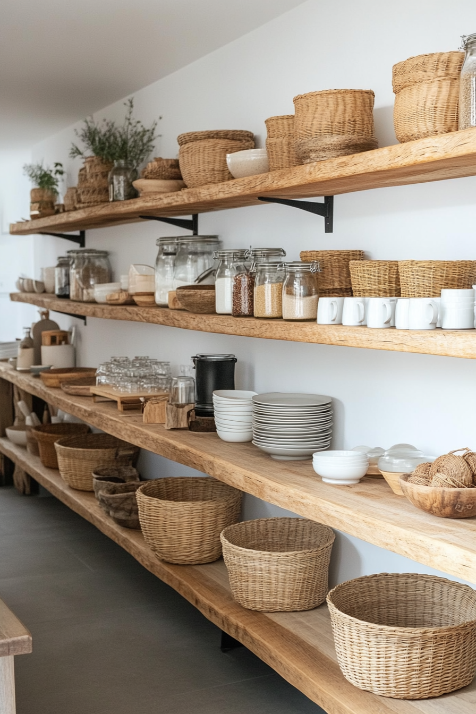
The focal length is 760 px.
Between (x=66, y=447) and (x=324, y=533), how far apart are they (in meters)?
1.70

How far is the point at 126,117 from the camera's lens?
3996 millimetres

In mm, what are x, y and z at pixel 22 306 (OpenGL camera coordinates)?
(-1995, 464, -6996)

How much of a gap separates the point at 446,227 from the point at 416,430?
1.94 feet

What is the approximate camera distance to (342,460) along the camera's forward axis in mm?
2107

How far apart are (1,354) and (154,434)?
121 inches

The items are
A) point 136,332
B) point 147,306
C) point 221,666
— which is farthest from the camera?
point 136,332

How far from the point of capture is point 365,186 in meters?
2.24

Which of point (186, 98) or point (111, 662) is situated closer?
point (111, 662)

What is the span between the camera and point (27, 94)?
13.3ft

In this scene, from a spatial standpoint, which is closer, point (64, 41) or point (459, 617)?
point (459, 617)

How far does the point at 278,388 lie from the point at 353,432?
473 millimetres

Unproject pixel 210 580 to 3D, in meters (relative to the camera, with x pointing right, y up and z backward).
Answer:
(-0.10, -0.79, -2.68)

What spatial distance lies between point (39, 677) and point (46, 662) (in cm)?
10

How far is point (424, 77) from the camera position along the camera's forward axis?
1771 mm

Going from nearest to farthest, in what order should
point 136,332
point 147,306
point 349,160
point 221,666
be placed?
point 349,160
point 221,666
point 147,306
point 136,332

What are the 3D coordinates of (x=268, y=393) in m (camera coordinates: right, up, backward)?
(0.11, -0.13, -2.72)

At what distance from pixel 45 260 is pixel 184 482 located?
2994 millimetres

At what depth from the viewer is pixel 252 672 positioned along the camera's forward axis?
262 centimetres

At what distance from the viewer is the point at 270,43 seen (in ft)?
9.23

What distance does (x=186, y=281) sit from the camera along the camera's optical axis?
3098 millimetres

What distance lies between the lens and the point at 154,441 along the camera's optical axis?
2914 millimetres

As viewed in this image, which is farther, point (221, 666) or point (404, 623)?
point (221, 666)
